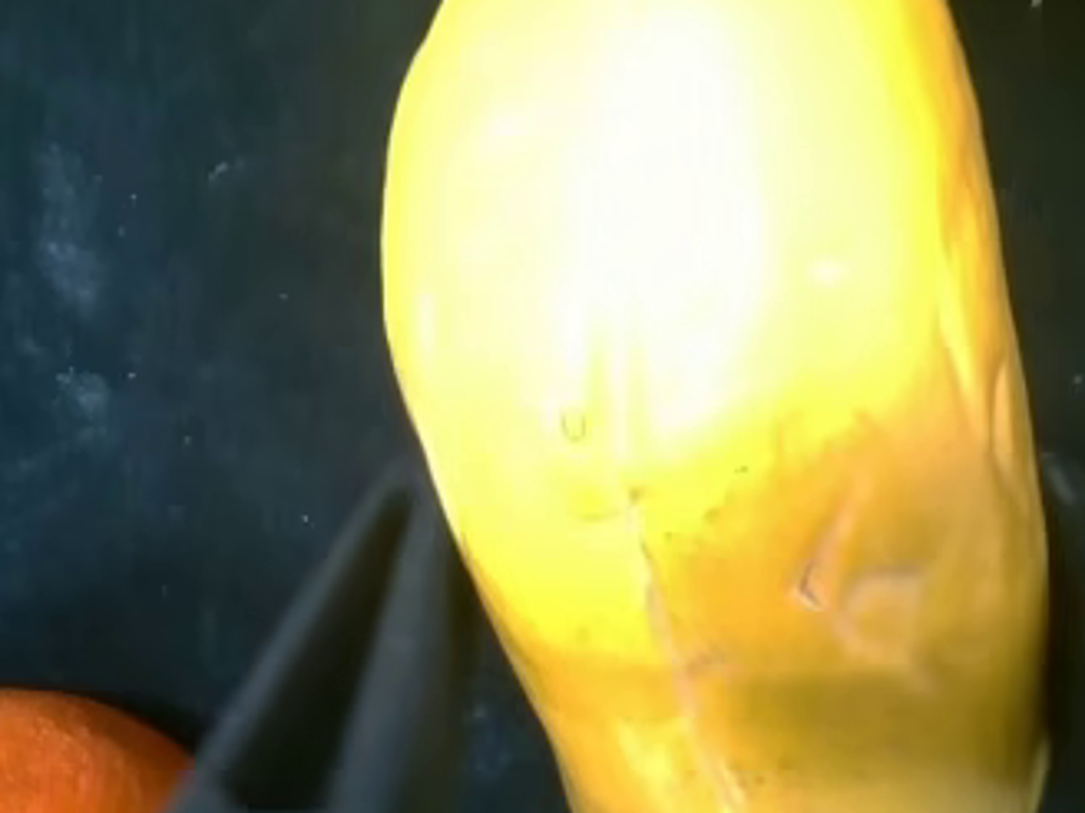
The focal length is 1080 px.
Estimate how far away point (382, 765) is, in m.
0.09
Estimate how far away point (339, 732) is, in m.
0.10
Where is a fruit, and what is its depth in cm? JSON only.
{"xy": [706, 421], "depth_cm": 8.9}
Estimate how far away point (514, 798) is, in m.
0.15
